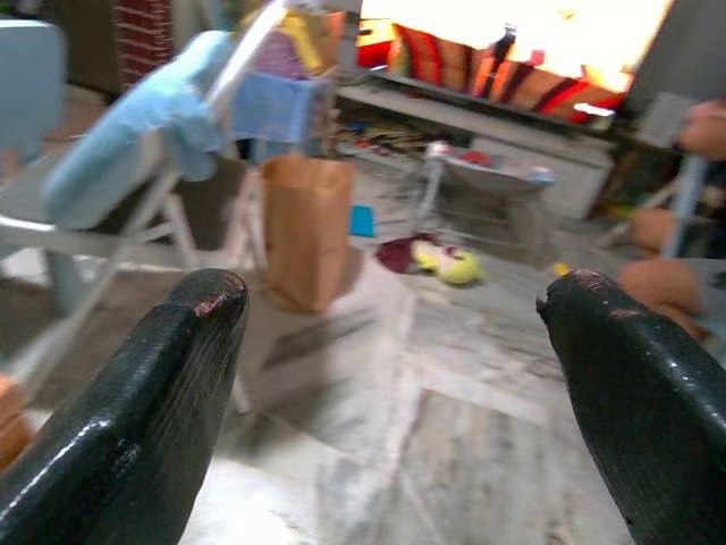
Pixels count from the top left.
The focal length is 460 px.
Need depth of the surface at 568,345 from the camera. Give it in mm. Reply in plain English.

The photo places the surface at 568,345 at a depth of 90 mm.

which is nearer, the surface at 579,391 or the surface at 490,491
Reply in plain English.

In the depth comparison of the surface at 579,391 and the surface at 490,491, the closer one is the surface at 579,391.

how about the surface at 200,480, is it farther than 200 mm from the camera

no

